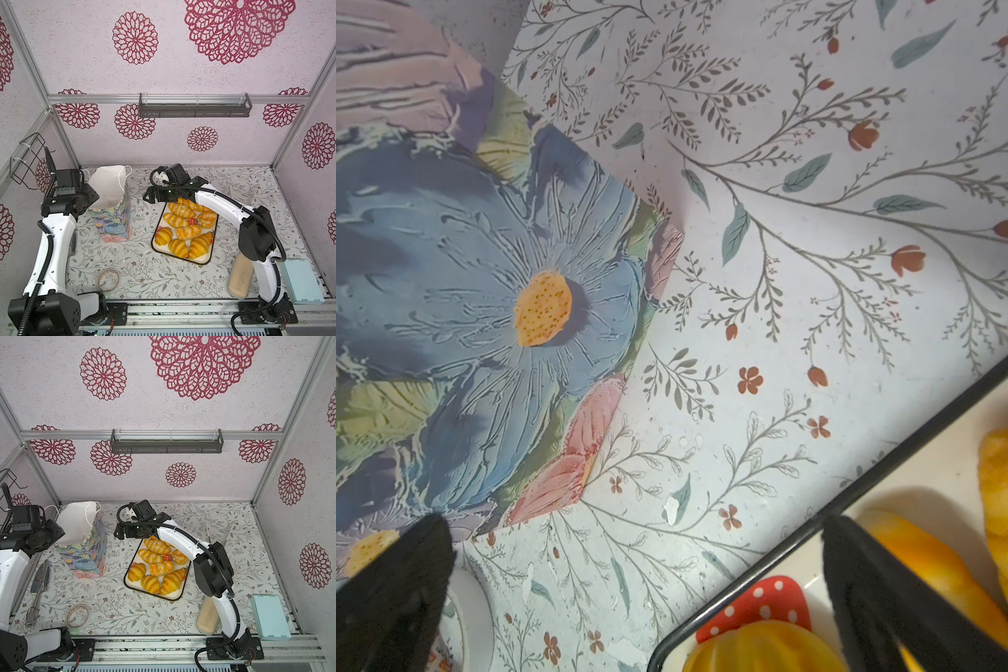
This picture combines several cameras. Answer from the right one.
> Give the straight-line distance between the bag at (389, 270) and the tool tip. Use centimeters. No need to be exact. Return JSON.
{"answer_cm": 11}
